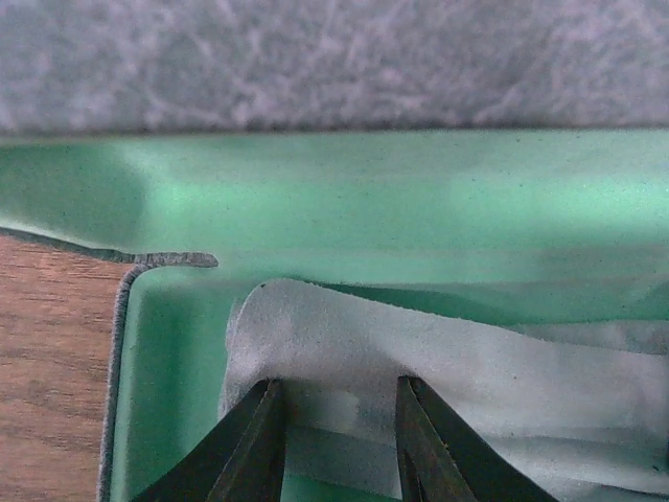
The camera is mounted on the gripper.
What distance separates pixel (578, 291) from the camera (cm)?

10.2 cm

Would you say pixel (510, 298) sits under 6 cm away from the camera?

No

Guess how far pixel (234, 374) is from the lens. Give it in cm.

8.7 cm

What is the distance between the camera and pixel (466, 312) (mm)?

101 mm

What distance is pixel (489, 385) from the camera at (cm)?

9.1 cm

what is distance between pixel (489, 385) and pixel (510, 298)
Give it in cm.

2.3 cm

